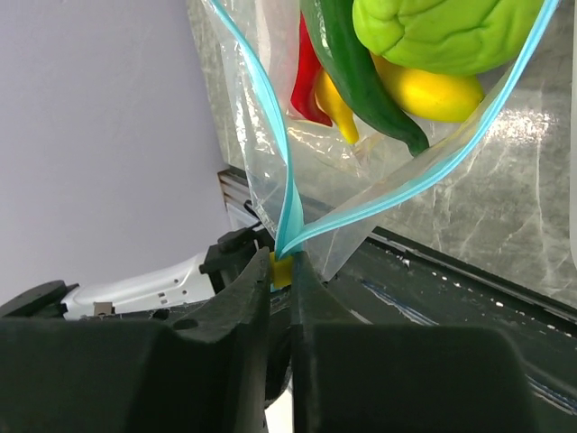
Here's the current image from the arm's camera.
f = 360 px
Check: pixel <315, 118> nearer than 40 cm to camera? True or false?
True
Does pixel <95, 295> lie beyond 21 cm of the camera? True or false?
True
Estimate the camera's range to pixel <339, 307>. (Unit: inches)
About 3.4 in
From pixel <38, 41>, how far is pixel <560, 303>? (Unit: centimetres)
About 73.3 cm
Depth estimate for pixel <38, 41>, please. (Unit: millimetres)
About 541 mm
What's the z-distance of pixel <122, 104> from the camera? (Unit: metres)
About 0.626 m
